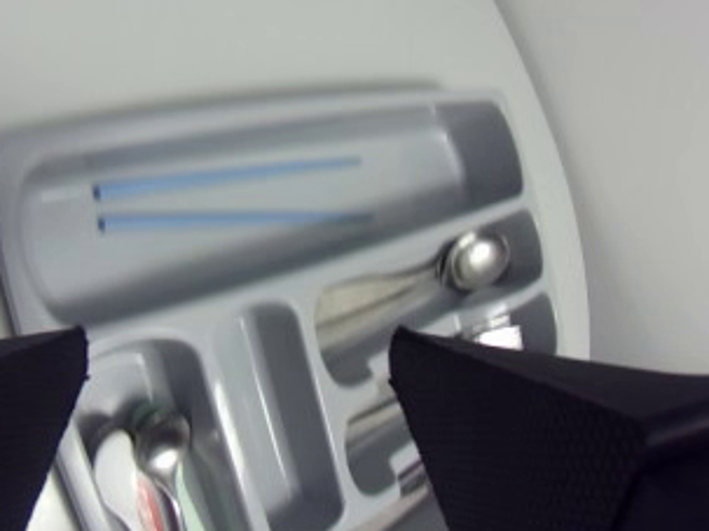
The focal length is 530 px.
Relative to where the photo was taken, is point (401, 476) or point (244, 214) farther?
point (401, 476)

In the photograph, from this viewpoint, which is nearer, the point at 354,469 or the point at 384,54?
the point at 354,469

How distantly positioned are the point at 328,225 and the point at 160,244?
10.9 centimetres

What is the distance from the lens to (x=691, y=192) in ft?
1.725

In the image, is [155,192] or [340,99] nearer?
[155,192]

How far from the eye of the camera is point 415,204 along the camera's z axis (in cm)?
37.6

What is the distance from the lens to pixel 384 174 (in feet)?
1.173

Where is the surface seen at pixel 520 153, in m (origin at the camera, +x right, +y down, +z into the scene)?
(0.128, -0.081, 0.384)

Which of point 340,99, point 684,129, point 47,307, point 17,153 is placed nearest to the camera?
point 17,153

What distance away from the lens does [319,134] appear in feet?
0.981

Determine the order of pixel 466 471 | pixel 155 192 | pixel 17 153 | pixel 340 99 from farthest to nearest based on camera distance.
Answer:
1. pixel 340 99
2. pixel 155 192
3. pixel 17 153
4. pixel 466 471

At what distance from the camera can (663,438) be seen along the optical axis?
47 mm

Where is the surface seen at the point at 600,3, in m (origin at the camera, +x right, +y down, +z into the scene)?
(0.289, -0.274, 0.498)

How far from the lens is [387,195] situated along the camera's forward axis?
358 mm

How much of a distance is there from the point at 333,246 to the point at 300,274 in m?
0.078

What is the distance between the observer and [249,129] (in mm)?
240

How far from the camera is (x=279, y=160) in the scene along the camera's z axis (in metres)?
0.296

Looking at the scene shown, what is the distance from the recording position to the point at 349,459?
302 millimetres

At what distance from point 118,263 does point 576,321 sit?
0.492m

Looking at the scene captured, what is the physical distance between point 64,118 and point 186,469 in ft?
0.579

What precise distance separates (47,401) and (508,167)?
0.363 metres

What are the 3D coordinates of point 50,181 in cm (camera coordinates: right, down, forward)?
(-12.8, -3.4, 19.6)

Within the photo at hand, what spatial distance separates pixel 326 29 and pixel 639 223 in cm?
45.7
